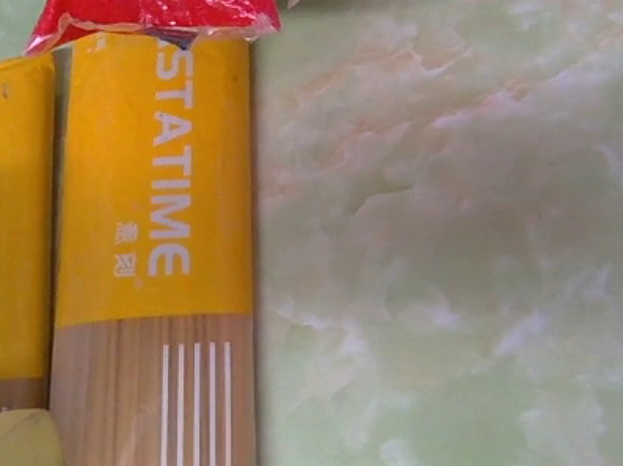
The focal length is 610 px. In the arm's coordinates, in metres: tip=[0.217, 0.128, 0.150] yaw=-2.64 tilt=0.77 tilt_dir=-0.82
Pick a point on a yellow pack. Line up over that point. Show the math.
Yellow pack: pixel (156, 211)
Spot straight below the gripper: (453, 405)
Gap right in the picture: about -0.108 m
Gap up in the picture: about 0.074 m
Picture right, in the arm's axes = (cos(yaw), sin(yaw)) = (cos(-2.64), sin(-2.64)) = (-0.877, -0.481)
Picture up, in the arm's axes = (-sin(yaw), cos(yaw)) = (0.481, -0.877)
Move = gap right * picture right + gap up * picture up = -0.108 * (-0.877, -0.481) + 0.074 * (0.481, -0.877) = (0.130, -0.013) m
Target = tip + move = (0.217, 0.128) + (0.130, -0.013) = (0.347, 0.115) m
Distance to move = sqrt(0.130^2 + (-0.013)^2) = 0.131 m
Lined up before the move (within 0.02 m)? 0.131 >= 0.02, so no
